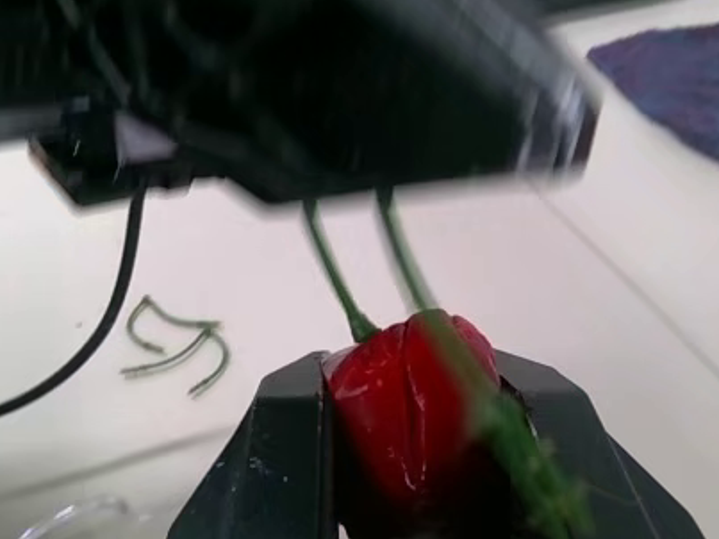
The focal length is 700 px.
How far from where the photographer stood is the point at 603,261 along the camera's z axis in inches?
15.35

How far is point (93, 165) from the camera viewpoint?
0.107m

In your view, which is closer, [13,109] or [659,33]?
[13,109]

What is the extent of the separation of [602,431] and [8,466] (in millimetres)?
308

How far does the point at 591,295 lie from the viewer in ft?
1.212

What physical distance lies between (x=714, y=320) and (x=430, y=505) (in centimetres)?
33.0

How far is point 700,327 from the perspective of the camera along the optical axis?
34.9 cm

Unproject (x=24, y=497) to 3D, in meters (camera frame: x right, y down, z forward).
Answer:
(-0.146, 0.099, 0.294)

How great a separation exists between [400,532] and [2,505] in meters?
0.281

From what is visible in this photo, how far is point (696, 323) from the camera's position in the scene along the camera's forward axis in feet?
1.153

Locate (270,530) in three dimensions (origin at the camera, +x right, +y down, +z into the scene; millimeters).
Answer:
(-8, 22, 59)

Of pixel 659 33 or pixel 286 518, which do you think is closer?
pixel 286 518

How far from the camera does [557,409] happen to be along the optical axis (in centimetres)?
7.2

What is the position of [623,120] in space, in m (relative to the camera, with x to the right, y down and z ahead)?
(0.183, -0.103, 0.500)

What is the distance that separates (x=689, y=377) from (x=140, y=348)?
0.269 m

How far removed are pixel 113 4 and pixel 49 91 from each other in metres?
0.022

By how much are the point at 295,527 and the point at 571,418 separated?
1.21 inches

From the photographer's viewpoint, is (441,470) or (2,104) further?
(2,104)

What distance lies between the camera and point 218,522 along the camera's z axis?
0.062 meters

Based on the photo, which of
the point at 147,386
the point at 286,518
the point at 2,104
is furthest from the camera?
the point at 147,386

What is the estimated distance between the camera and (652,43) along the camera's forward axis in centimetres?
56.6

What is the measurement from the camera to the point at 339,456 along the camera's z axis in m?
0.075

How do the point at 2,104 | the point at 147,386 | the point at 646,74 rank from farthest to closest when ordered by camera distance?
the point at 646,74
the point at 147,386
the point at 2,104
